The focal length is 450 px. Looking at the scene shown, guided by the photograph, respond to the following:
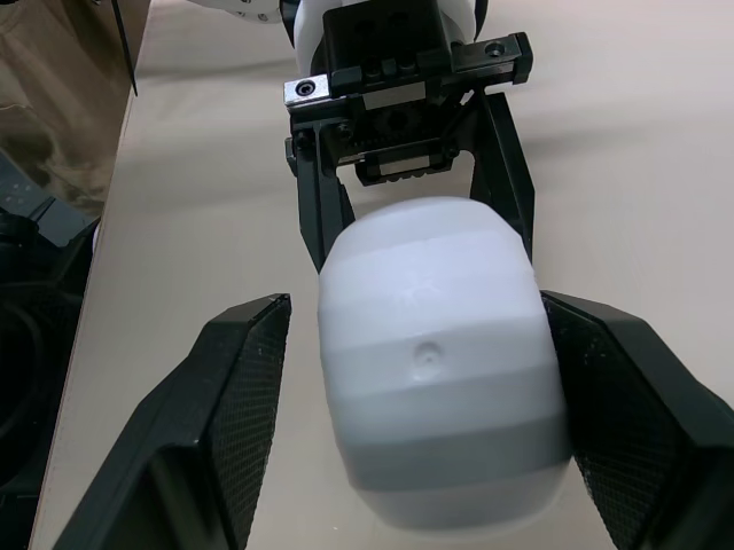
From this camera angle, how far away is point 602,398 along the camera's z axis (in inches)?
2.68

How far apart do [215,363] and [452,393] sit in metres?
0.037

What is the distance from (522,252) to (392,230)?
26 millimetres

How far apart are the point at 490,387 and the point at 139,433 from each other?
0.168 ft

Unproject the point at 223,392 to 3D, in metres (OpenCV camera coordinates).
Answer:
(-0.020, 0.016, 0.061)

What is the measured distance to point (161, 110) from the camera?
261mm

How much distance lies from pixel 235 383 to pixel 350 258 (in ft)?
0.109

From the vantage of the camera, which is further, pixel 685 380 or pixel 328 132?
pixel 328 132

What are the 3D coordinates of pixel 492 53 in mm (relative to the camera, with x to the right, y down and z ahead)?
(35, -64, 126)

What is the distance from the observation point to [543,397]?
7.3 cm

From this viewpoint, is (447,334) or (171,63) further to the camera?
(171,63)

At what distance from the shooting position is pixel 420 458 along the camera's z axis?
2.79 inches

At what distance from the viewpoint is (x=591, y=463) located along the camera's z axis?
0.236 ft

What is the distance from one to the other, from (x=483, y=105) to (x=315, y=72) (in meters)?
0.057

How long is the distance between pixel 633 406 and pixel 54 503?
223mm

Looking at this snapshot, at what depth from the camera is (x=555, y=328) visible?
0.082 m

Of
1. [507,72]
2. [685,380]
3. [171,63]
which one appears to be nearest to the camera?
[685,380]

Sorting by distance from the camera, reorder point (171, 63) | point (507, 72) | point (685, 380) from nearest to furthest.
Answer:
point (685, 380)
point (507, 72)
point (171, 63)

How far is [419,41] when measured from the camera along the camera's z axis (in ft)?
0.403

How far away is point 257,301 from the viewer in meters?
0.090

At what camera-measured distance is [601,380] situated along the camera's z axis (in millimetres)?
68

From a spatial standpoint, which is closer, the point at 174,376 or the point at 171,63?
the point at 174,376

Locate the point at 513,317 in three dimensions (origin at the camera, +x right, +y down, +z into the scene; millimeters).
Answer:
(24, 7, 75)
